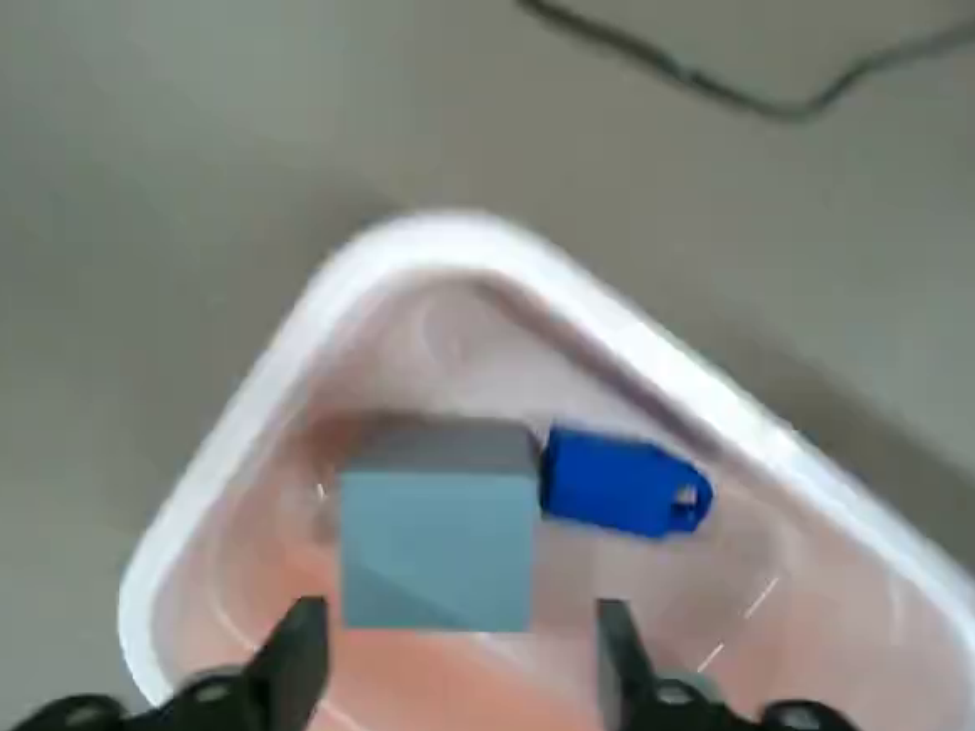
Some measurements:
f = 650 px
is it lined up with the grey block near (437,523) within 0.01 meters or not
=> No
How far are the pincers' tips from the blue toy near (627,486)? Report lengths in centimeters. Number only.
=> 20.1
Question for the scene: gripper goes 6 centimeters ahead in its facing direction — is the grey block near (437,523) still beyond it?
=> Yes
